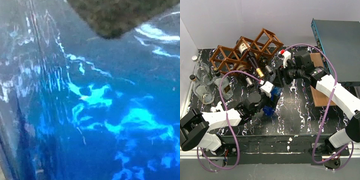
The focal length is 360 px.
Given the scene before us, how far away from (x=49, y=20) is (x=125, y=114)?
0.99 inches

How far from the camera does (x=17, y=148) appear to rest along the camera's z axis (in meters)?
0.085

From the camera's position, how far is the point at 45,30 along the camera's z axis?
0.219 feet

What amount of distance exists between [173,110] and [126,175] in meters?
0.022

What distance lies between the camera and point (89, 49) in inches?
2.68

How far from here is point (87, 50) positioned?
0.225 feet

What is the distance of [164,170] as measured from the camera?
0.084 metres

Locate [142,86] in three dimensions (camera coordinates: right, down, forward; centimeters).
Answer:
(1.1, -0.1, 7.1)

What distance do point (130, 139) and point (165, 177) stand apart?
15 mm

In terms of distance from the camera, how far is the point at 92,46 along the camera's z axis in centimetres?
6.8

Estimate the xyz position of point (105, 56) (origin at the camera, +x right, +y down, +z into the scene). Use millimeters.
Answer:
(3, -6, 69)

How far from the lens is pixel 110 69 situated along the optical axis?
0.230 ft

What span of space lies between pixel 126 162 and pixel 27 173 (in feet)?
0.080

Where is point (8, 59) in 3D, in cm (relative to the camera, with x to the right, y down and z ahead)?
(-1.5, -0.6, 7.1)

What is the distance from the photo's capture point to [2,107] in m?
0.077

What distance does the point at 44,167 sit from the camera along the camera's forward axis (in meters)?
0.088

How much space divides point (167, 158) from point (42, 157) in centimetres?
2.9
